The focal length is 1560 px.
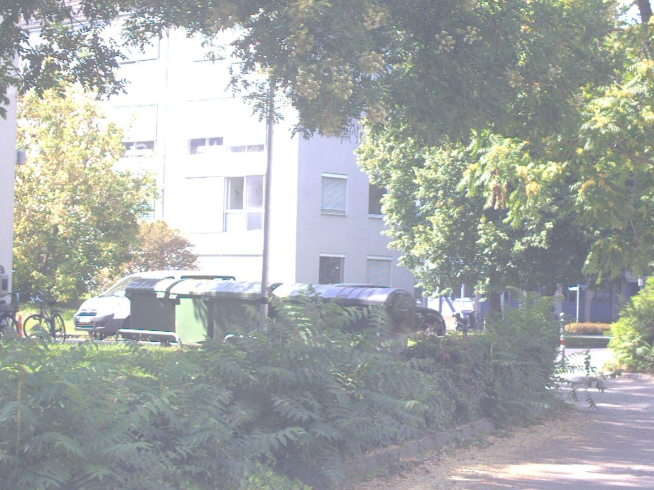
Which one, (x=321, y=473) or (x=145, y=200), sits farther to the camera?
(x=145, y=200)

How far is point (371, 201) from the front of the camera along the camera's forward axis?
6151 cm

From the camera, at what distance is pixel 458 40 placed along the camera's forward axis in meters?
13.8

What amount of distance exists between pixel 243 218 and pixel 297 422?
167ft

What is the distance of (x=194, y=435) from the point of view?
8.85m

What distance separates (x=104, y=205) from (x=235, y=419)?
39.4 m

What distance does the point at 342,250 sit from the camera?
198ft

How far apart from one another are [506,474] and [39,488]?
221 inches

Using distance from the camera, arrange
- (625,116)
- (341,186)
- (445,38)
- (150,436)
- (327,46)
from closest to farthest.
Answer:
(150,436)
(327,46)
(445,38)
(625,116)
(341,186)

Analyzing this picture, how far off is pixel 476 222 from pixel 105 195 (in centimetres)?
1218

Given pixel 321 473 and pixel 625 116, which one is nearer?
pixel 321 473

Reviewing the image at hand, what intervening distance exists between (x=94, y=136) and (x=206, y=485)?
45.3 m

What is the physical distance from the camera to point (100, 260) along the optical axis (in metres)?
49.0

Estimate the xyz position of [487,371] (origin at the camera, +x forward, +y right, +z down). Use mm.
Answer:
(15933, 1625, 1282)

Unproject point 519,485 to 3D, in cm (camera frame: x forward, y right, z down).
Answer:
(1210, 148, 185)

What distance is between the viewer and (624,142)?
27.6 metres

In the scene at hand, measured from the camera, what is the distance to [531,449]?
48.5ft

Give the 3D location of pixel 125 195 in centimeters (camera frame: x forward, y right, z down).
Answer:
(4870, -629, -154)

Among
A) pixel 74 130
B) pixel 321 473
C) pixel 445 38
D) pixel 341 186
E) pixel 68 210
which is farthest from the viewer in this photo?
pixel 341 186

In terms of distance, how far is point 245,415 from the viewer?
9.18 m

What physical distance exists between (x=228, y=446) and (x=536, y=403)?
25.6 ft

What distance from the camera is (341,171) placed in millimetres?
60391
